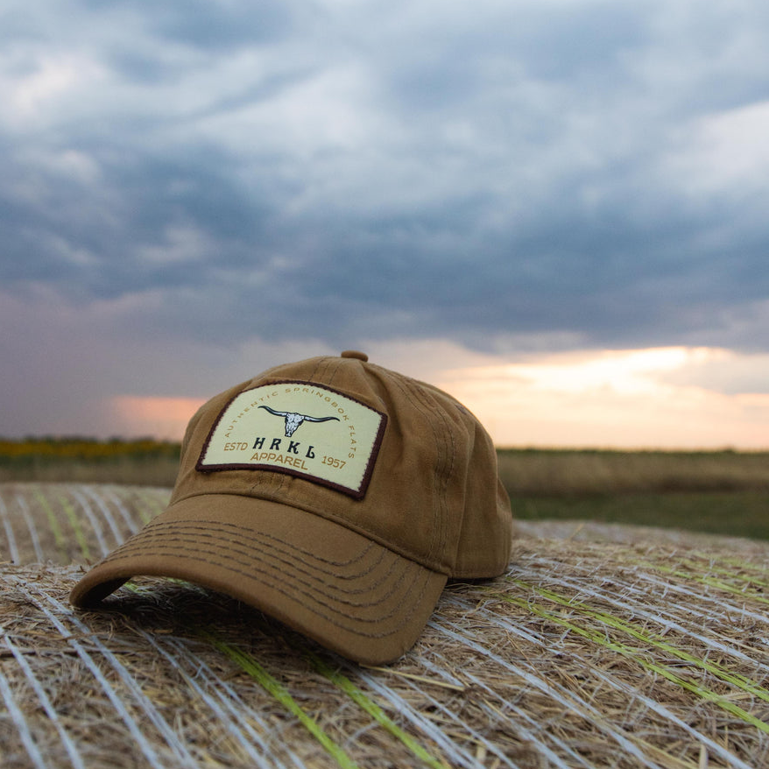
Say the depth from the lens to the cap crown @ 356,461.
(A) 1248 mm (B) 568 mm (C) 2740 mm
(B)
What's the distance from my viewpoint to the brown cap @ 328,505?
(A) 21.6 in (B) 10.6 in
(A)
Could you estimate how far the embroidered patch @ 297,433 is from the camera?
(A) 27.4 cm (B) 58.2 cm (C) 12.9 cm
(B)
